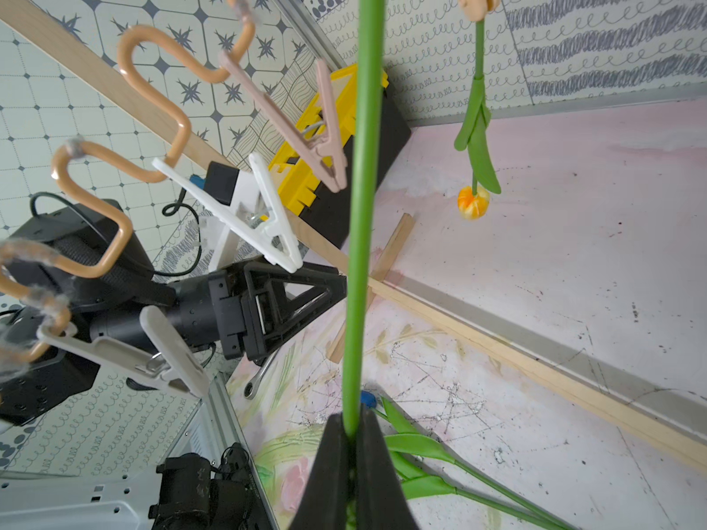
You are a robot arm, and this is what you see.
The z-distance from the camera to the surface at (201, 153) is 308 millimeters.
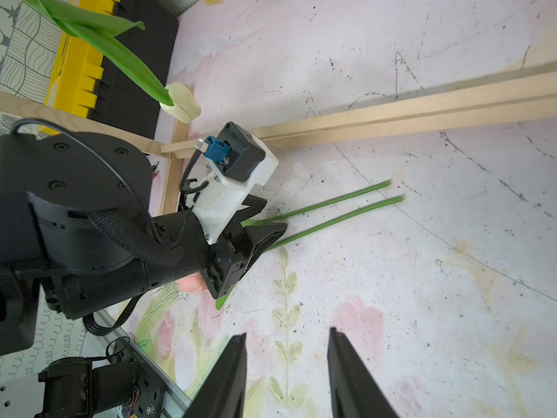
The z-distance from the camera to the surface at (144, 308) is 495 millimeters.
